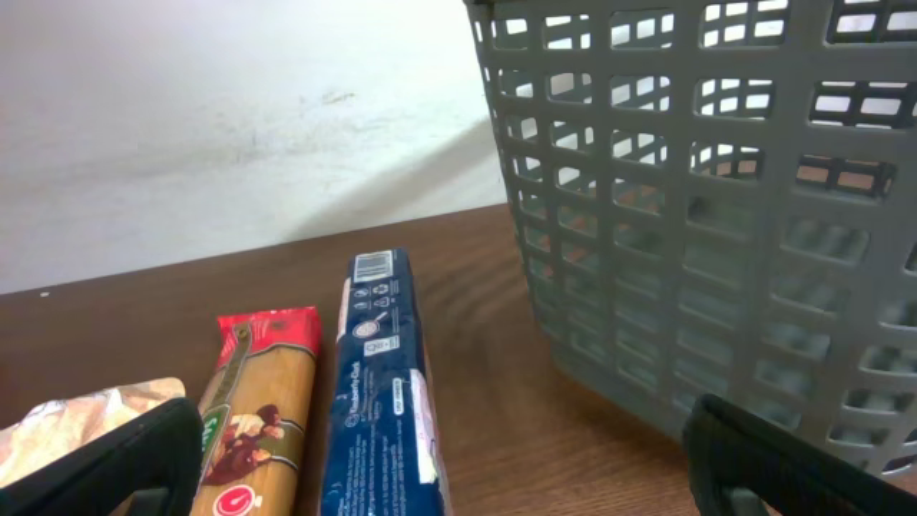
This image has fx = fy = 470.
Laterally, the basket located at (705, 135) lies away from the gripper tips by 8.7 centimeters right.
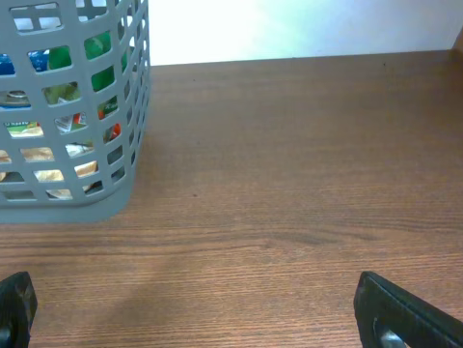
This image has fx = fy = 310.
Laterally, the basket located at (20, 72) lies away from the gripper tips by 10.3 centimeters left.
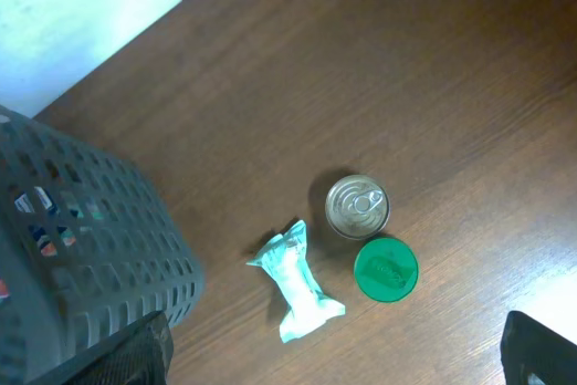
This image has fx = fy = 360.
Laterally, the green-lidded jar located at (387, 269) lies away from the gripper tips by 4.8 centimeters right.
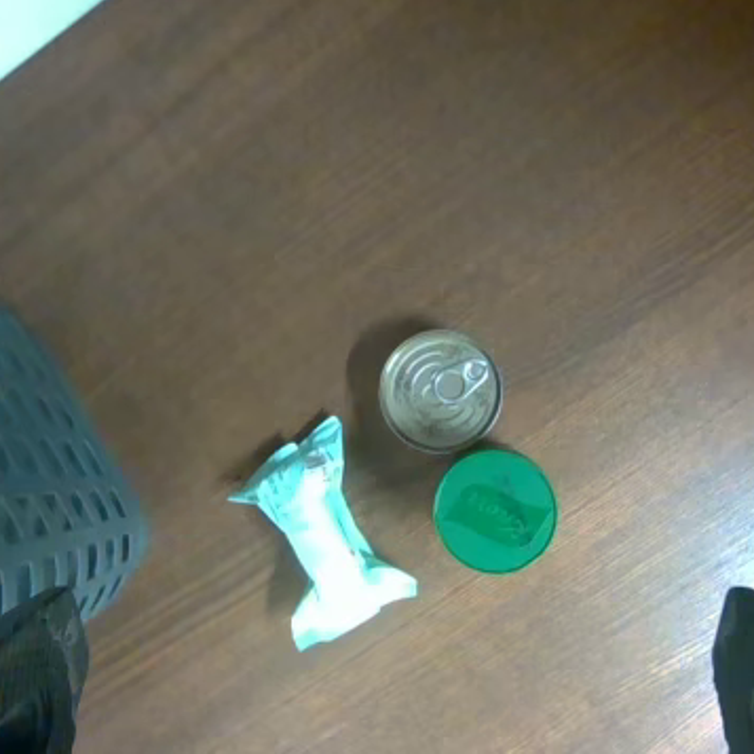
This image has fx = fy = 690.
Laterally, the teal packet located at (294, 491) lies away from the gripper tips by 6.9 centimeters left.
